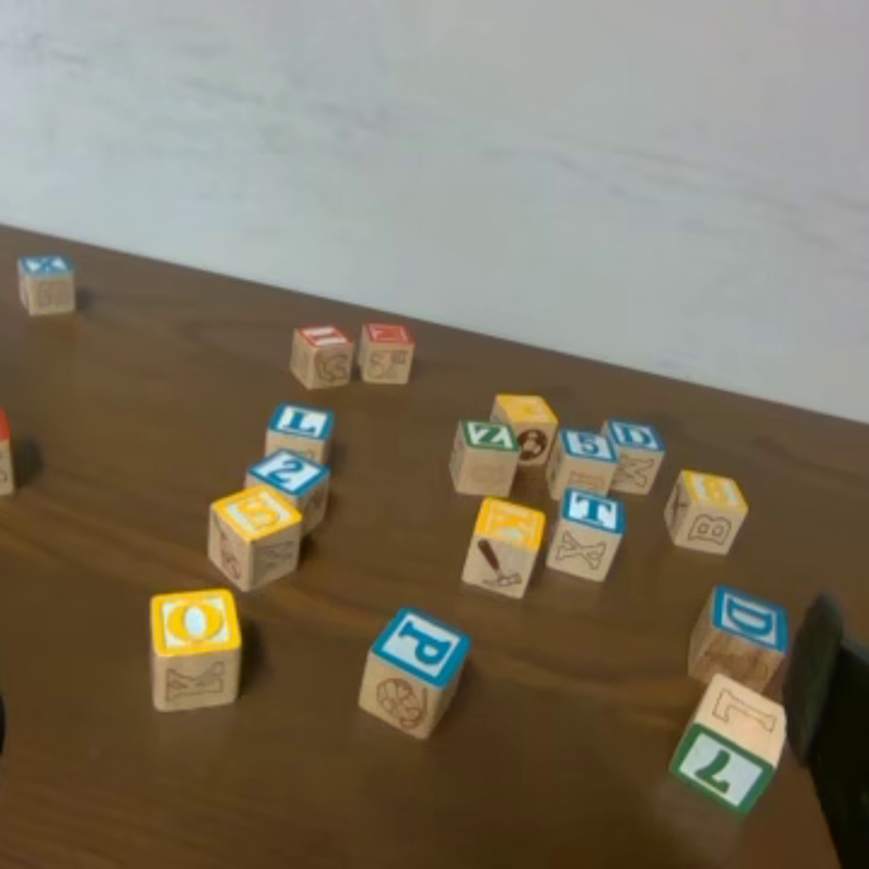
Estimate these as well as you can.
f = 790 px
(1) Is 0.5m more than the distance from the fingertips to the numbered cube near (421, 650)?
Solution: yes
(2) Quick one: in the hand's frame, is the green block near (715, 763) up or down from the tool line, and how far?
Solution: down 0.157m
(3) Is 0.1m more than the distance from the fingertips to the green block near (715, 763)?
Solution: no
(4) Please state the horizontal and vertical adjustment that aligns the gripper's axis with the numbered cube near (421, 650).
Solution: right 0.011m, then down 0.118m
